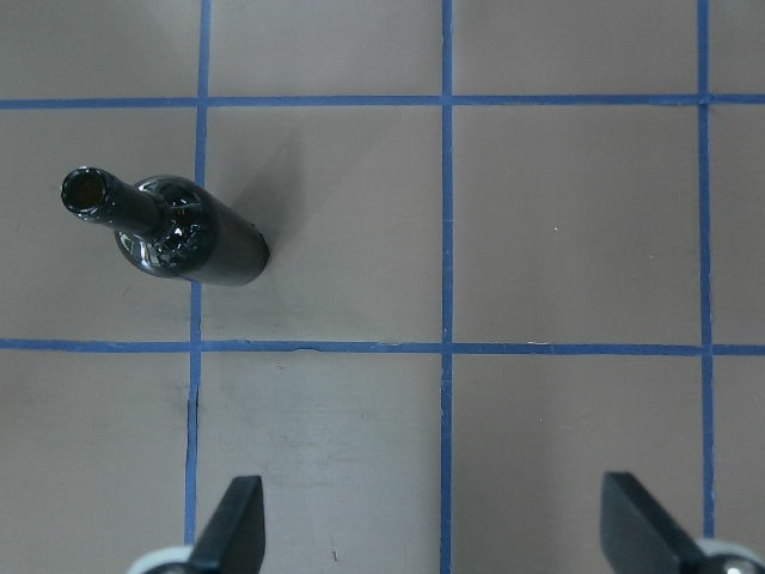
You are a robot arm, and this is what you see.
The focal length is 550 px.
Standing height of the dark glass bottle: 9.8 inches
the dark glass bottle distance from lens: 13.7 inches
